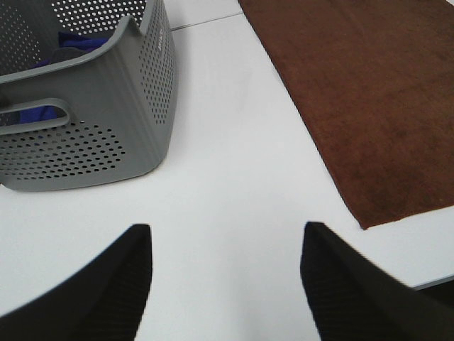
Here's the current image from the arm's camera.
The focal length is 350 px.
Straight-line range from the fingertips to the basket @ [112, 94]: two hundred seventy-seven millimetres.
